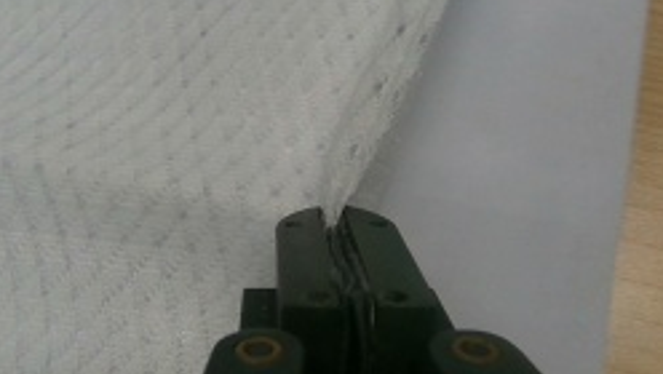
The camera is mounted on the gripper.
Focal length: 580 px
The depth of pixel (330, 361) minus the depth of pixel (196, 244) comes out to -4.0cm.
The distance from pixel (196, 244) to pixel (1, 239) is 4.3cm.
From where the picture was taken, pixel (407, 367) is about 7.5cm away.
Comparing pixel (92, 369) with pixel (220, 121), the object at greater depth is pixel (220, 121).
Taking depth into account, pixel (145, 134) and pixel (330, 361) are 7.5cm apart.
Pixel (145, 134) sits 12.8cm from the camera.
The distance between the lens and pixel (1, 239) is 11.8cm.
